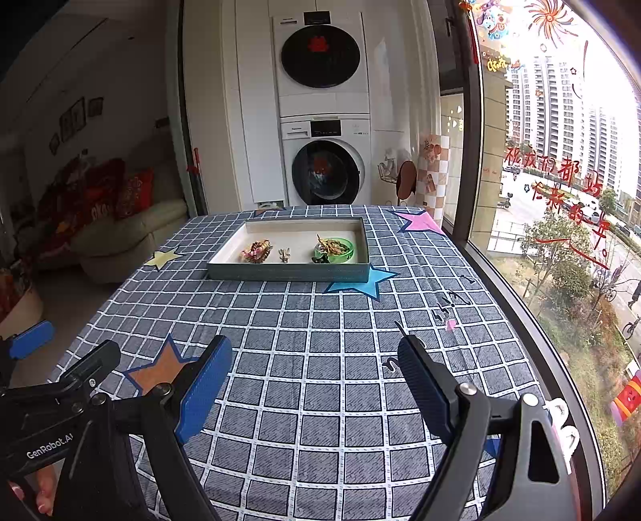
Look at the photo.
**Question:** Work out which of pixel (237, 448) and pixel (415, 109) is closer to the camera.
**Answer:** pixel (237, 448)

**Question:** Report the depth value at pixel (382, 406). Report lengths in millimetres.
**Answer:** approximately 226 mm

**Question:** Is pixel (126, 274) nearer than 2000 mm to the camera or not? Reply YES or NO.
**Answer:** YES

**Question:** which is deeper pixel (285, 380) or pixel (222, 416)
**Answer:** pixel (285, 380)

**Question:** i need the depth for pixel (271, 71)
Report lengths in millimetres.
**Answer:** approximately 1206 mm

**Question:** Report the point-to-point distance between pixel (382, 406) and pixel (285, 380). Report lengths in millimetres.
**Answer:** approximately 112 mm

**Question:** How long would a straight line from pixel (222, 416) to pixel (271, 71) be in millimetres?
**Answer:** approximately 1795 mm

